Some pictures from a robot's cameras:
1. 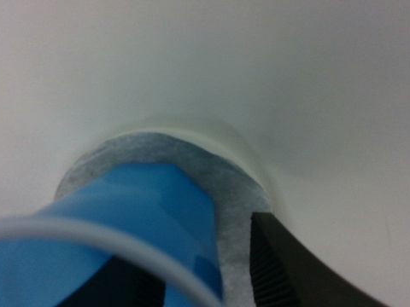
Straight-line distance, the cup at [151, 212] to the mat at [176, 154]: 23 millimeters.
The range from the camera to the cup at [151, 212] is 124 millimeters.
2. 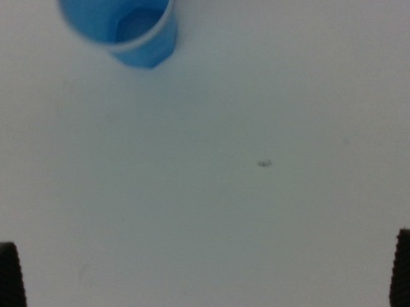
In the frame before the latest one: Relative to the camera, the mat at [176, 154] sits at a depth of 134 millimeters.
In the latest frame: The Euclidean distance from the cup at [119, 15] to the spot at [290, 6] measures 120 millimeters.
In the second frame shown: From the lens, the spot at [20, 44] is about 354 millimeters away.
